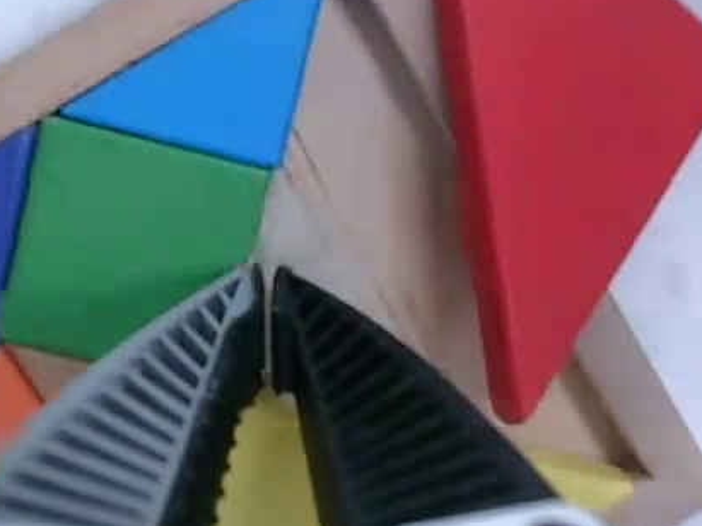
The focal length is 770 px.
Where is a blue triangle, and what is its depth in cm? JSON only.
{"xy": [216, 93], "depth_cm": 11.8}
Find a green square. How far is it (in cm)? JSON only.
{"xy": [132, 221], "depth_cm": 11.8}
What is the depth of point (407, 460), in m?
0.088
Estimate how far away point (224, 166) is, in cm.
11.8
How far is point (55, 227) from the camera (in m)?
0.117
